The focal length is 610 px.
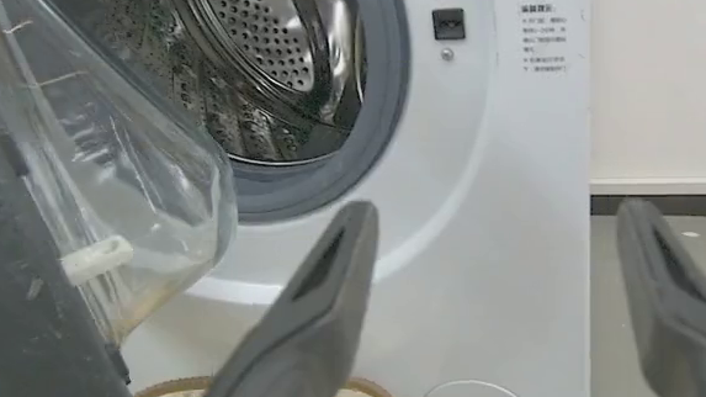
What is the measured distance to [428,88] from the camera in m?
0.457

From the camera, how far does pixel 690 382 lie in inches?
2.85

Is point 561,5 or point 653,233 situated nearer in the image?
point 653,233

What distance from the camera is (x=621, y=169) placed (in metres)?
0.939

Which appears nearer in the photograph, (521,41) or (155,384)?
(521,41)

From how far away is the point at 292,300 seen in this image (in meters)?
0.093

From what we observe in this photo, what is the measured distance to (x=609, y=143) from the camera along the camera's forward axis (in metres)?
0.925

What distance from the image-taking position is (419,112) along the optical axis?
18.55 inches

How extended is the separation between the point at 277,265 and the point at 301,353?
0.514 metres

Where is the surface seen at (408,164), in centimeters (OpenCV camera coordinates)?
(4.5, -2.8, 49.8)

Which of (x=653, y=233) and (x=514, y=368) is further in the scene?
(x=514, y=368)

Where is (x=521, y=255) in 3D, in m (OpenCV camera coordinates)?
(0.138, 0.048, 0.484)

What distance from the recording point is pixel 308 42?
34.86 inches

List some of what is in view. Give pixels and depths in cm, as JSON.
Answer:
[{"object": "drum", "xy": [244, 8], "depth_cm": 90.0}]

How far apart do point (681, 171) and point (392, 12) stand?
2.281 ft

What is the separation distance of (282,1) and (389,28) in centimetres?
47.2

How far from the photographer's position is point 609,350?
2.442 feet

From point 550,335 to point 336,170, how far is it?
9.31 inches
